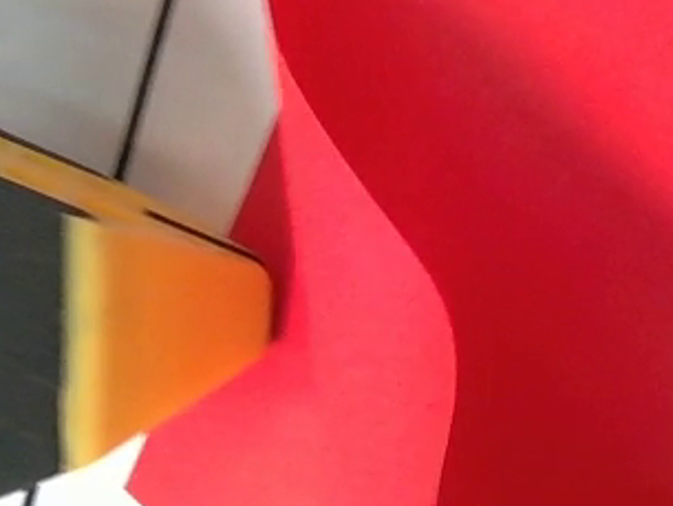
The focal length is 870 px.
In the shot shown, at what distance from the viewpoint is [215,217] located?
0.159 metres

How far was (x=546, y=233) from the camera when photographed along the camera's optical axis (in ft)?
0.390

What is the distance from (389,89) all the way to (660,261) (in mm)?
51

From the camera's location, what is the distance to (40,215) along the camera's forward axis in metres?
0.114

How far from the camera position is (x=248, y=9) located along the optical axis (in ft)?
0.519

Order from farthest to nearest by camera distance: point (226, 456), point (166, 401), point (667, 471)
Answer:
1. point (226, 456)
2. point (166, 401)
3. point (667, 471)

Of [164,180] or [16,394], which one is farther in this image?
[164,180]

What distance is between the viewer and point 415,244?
13.2 cm

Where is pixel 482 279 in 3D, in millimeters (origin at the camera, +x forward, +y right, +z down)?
(124, 21, 4)

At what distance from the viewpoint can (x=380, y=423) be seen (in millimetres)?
134

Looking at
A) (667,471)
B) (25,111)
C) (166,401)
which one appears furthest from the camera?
(25,111)

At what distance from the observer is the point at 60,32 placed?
19.1 cm

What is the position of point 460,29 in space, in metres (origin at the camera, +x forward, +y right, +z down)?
(0.129, 0.019, -0.033)

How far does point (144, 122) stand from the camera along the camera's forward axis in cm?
17.3

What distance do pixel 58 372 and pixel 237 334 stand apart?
3.0cm

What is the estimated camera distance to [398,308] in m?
0.133

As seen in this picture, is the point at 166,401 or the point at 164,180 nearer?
the point at 166,401

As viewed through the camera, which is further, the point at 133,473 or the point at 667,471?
the point at 133,473

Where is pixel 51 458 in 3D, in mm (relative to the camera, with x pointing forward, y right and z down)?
(120, -38, 27)

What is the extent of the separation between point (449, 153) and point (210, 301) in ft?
0.138

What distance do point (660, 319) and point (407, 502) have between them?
48mm

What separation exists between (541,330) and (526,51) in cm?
3.9
